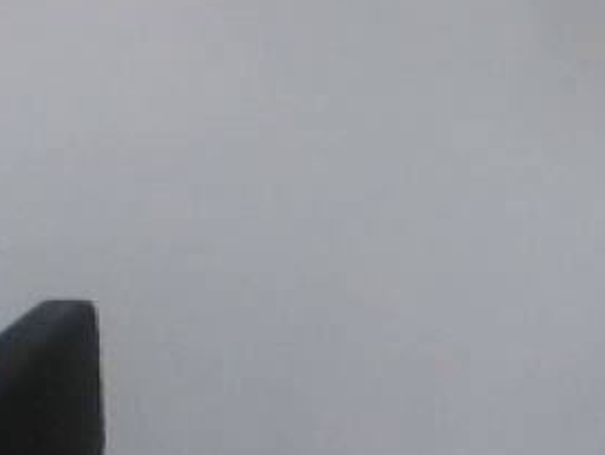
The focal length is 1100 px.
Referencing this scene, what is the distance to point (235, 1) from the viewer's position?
49.4cm

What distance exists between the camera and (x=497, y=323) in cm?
39.8

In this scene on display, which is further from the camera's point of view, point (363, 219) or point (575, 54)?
point (575, 54)

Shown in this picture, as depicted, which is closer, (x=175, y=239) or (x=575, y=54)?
(x=175, y=239)

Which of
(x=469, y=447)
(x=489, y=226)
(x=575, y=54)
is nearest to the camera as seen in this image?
(x=469, y=447)

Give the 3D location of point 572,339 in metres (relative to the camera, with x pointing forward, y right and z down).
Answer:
(0.393, 0.096, 0.039)

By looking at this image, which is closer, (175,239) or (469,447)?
(469,447)

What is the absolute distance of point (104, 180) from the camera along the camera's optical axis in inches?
17.31

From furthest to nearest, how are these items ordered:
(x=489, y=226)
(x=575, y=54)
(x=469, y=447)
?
(x=575, y=54), (x=489, y=226), (x=469, y=447)

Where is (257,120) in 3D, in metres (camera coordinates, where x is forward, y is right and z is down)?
(0.454, -0.019, -0.044)

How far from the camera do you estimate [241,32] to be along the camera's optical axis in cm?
48.2

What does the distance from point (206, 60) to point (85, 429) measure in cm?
36.6

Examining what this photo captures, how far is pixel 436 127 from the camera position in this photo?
1.473 ft

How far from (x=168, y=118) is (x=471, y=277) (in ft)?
0.463

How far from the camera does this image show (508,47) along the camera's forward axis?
1.551 feet

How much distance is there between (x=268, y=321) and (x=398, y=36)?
150mm

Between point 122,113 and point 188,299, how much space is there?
0.094 metres

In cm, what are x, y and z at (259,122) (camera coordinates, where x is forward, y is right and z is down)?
(45.3, -1.8, -4.3)

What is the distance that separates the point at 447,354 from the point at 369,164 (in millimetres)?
87

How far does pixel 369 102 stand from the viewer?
1.501 feet

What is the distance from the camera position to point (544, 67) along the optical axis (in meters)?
0.466

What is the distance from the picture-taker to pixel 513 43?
0.474m
